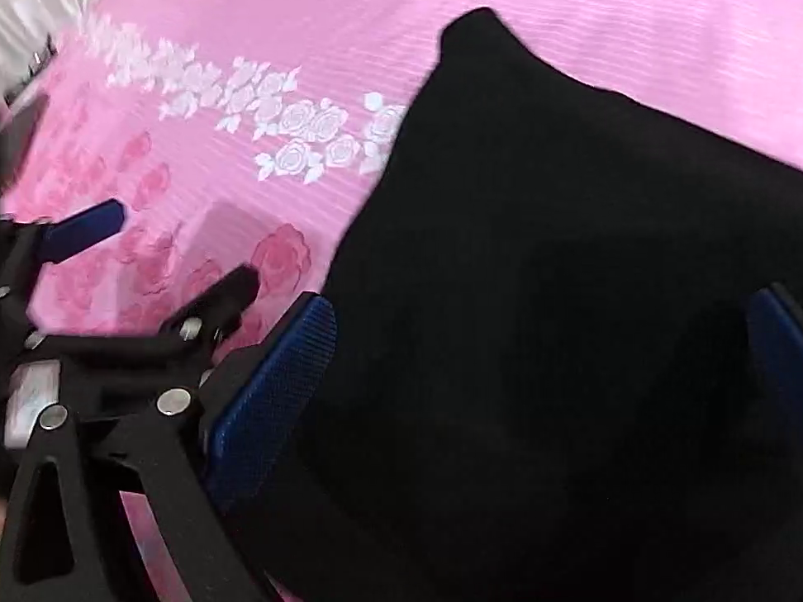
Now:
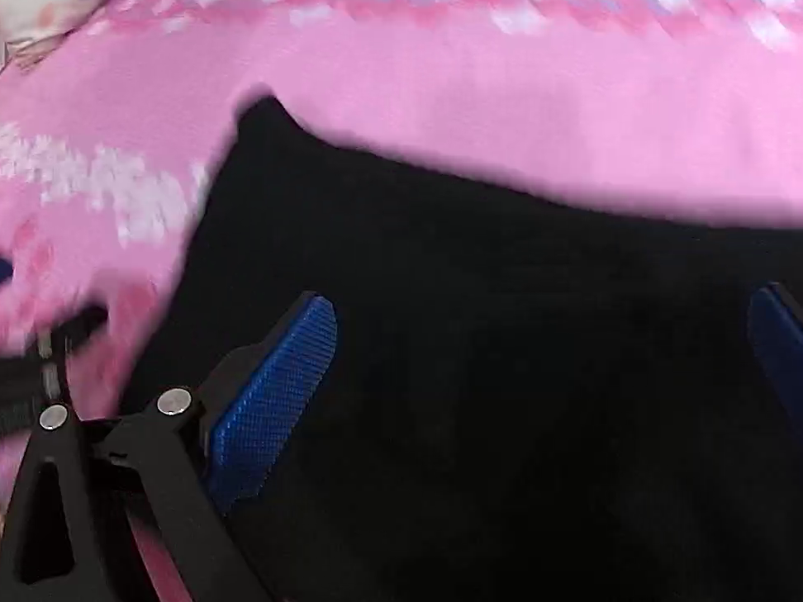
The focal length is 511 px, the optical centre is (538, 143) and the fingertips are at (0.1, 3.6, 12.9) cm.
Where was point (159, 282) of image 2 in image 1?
[313, 235]
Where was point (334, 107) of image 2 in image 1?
[557, 34]
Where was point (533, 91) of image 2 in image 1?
[798, 53]
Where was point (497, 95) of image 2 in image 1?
[758, 51]
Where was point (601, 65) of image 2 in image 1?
out of view
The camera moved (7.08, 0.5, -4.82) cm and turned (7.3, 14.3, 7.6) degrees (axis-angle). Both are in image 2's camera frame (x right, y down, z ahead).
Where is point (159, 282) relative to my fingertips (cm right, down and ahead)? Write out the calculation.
In image 1: (313, 235)
Lens distortion: too large to triangulate
Depth: about 22.9 cm
Right of the camera: about -22.1 cm
Down from the camera: about 8.2 cm
Offset = (right, down, depth) - fingertips = (-22.1, 8.2, 22.9) - (0.1, 3.6, 12.9) = (-22.2, 4.6, 10.0) cm
Between the fingers? no
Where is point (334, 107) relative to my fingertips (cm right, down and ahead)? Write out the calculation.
In image 1: (557, 34)
Lens distortion: too large to triangulate
Depth: about 32.3 cm
Right of the camera: about -13.7 cm
Down from the camera: about -2.4 cm
Offset = (right, down, depth) - fingertips = (-13.7, -2.4, 32.3) - (0.1, 3.6, 12.9) = (-13.8, -6.0, 19.4) cm
Between the fingers? no
